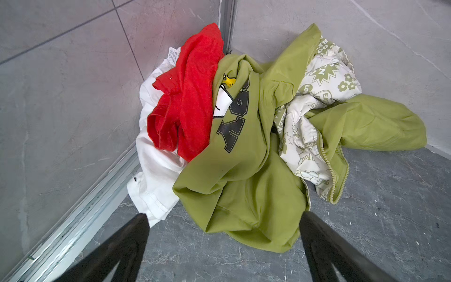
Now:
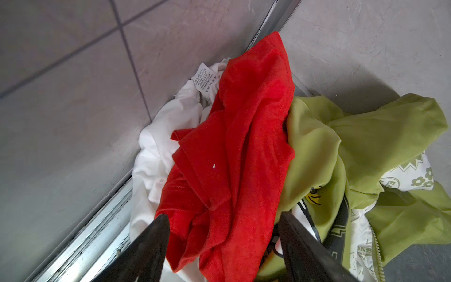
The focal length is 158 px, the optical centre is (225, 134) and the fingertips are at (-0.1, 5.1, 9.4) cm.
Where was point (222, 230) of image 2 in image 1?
[176, 105]
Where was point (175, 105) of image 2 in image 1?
[157, 71]
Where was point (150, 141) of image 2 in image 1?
[146, 95]
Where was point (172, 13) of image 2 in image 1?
[137, 7]
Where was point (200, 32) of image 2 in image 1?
[158, 22]
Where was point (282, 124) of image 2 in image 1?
[216, 61]
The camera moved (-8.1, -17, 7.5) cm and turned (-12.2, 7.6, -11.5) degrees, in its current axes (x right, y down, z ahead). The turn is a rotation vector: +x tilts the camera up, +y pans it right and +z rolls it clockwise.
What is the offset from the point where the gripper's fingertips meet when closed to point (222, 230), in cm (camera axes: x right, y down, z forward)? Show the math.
In image 1: (176, 105)
Lens distortion: small
Without the rotation = (176, 105) rotated by (12.2, -7.6, 11.5) degrees = (159, 53)
Shift in y = 53 - 230 = -177 px
Pixels from centre = 53 - 134 = -81 px
Depth = (focal length * move down - pixels from centre * move ahead) / shift = (158 * (-17) - (-81) * 7.5) / (-177) = (-2686 - (-607.5)) / (-177) = -2078.5 / (-177) = 11.7 cm
Right of the camera ≈ -0.2 cm
Down from the camera ≈ 6.6 cm
From the fingertips = (right, down, depth) - fingertips = (-0.2, 6.6, 11.7) - (-0.1, 5.1, 9.4) = (-0.1, 1.5, 2.3) cm
Between the fingers? no
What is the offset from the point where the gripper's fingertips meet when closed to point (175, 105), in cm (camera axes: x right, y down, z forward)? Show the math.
In image 1: (157, 71)
Lens distortion: small
Without the rotation = (157, 71) rotated by (12.2, -7.6, 11.5) degrees = (140, 3)
Shift in y = 3 - 105 = -102 px
Pixels from centre = 3 - 134 = -131 px
Depth = (focal length * move down - pixels from centre * move ahead) / shift = (158 * (-17) - (-131) * 7.5) / (-102) = (-2686 - (-982.5)) / (-102) = -1703.5 / (-102) = 16.7 cm
Right of the camera ≈ -5.3 cm
Down from the camera ≈ -2.9 cm
From the fingertips = (right, down, depth) - fingertips = (-5.3, -2.9, 16.7) - (-0.1, 5.1, 9.4) = (-5.2, -8.0, 7.3) cm
Between the fingers? no
